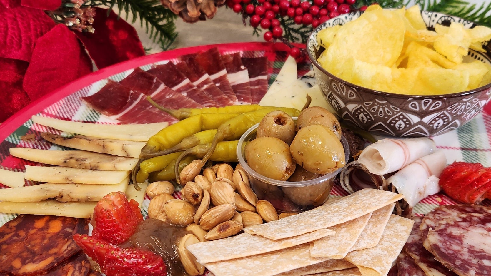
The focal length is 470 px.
Measured from the camera, the flatbread cracker at pixel (326, 215) is 278 millimetres away.
The black and white patterned bowl at pixel (410, 107) appears at a camera distance of 310 millimetres.
Taking depth into account, the pile of almonds at pixel (209, 207) and the point at (114, 118) are 129 millimetres apart.
The scene depth at the pile of potato chips at pixel (405, 53) is 354 millimetres.
The z-distance from the camera to the point at (103, 164) is 327 millimetres.
In this image, the depth of the stacked flatbread is roughly 259 millimetres.
The scene depth at the point at (38, 244) is 282 millimetres.
Measured from the camera, the pile of almonds at pixel (209, 207) is 314 millimetres away.
